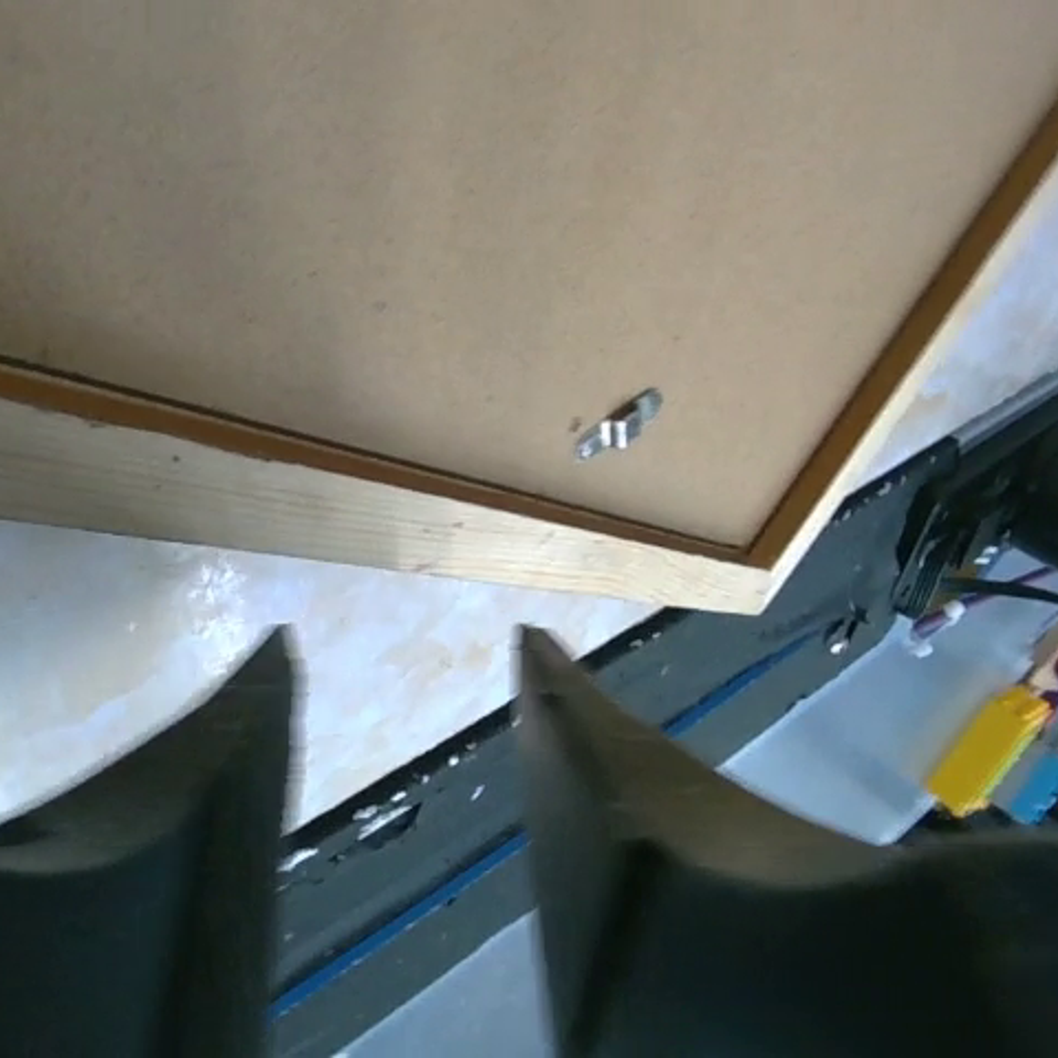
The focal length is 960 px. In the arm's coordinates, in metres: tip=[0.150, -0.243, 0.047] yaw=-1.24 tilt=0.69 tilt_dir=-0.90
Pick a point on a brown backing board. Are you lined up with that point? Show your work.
Brown backing board: at (378, 225)
Going straight down, the gripper lands at: (288, 540)
Error right in the image: about 0.011 m
Error up in the image: about 0.059 m
Image right, in the arm's axes = (cos(yaw), sin(yaw)) = (cos(-1.24), sin(-1.24)) = (0.325, -0.946)
Image up, in the arm's axes = (-sin(yaw), cos(yaw)) = (0.946, 0.325)
Move = error right * image right + error up * image up = 0.011 * (0.325, -0.946) + 0.059 * (0.946, 0.325) = (0.059, 0.009) m
Goal = tip + move = (0.150, -0.243) + (0.059, 0.009) = (0.209, -0.234) m
Length of the move = sqrt(0.059^2 + 0.009^2) = 0.060 m
Lined up (within 0.02 m)? 0.060 >= 0.02, so no
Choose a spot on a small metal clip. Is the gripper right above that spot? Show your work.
Small metal clip: at (611, 435)
Going straight down, the gripper lands at: (288, 540)
Error right in the image: about 0.070 m
Error up in the image: about 0.001 m
Image right, in the arm's axes = (cos(yaw), sin(yaw)) = (cos(-1.24), sin(-1.24)) = (0.325, -0.946)
Image up, in the arm's axes = (-sin(yaw), cos(yaw)) = (0.946, 0.325)
Move = error right * image right + error up * image up = 0.070 * (0.325, -0.946) + 0.001 * (0.946, 0.325) = (0.024, -0.066) m
Goal = tip + move = (0.150, -0.243) + (0.024, -0.066) = (0.174, -0.309) m
Length of the move = sqrt(0.024^2 + (-0.066)^2) = 0.070 m
Lined up (within 0.02 m)? 0.070 >= 0.02, so no
